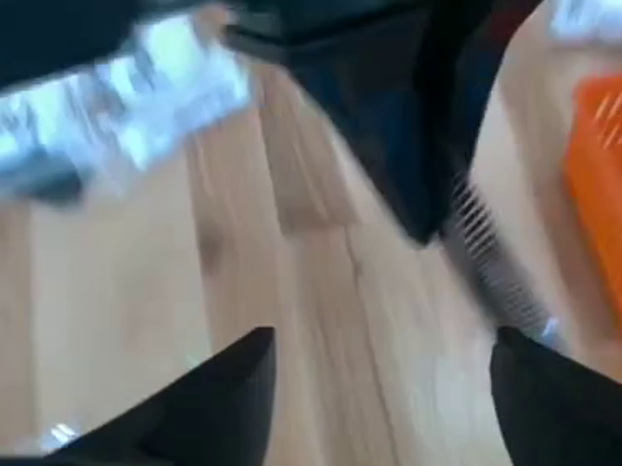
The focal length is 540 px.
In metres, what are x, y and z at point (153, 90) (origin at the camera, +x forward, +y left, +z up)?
(0.292, 0.084, 0.076)

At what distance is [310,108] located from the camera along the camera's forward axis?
30.0 centimetres

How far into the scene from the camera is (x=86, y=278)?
27.8 centimetres

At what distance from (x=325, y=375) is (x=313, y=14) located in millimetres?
185

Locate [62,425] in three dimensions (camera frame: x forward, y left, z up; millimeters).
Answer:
(254, 118, -92)

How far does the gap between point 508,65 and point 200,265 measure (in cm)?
20.1

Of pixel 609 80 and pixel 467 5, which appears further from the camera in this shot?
pixel 609 80

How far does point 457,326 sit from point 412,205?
12.7 cm

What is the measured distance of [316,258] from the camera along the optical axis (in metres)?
0.271

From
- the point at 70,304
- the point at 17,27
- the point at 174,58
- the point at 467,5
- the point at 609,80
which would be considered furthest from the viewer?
the point at 174,58

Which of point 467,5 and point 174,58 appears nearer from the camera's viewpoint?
point 467,5

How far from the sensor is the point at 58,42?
3.22 inches

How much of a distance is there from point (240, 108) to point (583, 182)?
181 mm

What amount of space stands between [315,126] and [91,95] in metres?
0.120

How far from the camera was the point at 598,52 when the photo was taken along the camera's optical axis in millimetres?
296

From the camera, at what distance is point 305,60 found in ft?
0.366

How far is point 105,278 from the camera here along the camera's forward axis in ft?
0.911

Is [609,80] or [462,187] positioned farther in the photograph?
[609,80]

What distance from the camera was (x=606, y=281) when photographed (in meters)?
0.249

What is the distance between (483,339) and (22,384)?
0.225m

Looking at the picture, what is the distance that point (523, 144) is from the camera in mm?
282

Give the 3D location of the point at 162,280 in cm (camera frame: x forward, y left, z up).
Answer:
(27.4, 7.5, -2.4)

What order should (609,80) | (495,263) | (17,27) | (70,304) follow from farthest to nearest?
(70,304)
(609,80)
(495,263)
(17,27)
